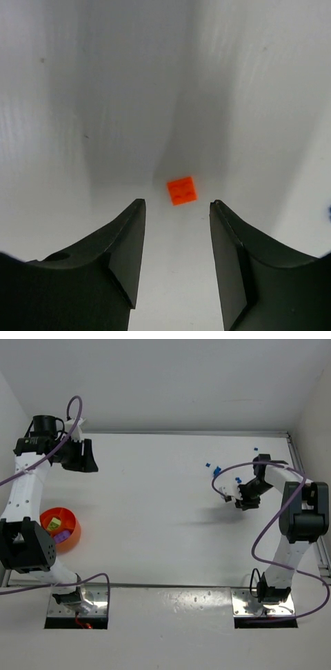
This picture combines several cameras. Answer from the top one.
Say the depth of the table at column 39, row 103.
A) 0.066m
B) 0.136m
B
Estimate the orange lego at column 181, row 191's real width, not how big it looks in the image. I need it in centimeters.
1.6cm
